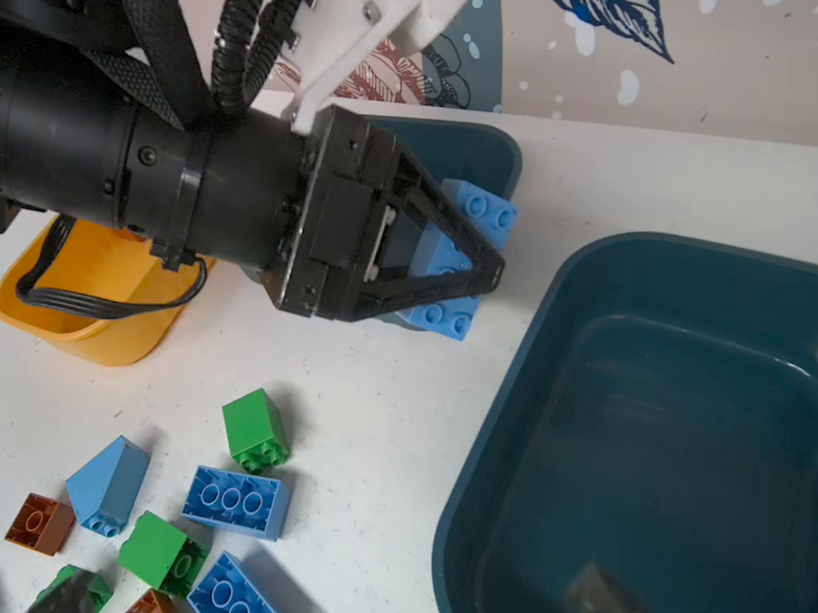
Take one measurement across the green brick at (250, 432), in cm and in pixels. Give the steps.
True span ≈ 3.7 cm
Endpoints: (228, 440), (281, 422)
Apparent span = √((281 − 228)² + (440 − 422)²) = 56 px
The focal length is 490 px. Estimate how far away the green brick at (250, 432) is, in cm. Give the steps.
Depth = focal length × true span / apparent span = 490 × 3.7 / 56 = 32.4 cm
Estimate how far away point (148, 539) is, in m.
0.307
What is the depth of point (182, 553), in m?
0.308
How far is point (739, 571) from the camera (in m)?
0.240
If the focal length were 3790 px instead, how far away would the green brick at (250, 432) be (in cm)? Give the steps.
Depth = focal length × true span / apparent span = 3790 × 3.7 / 56 = 250.4 cm
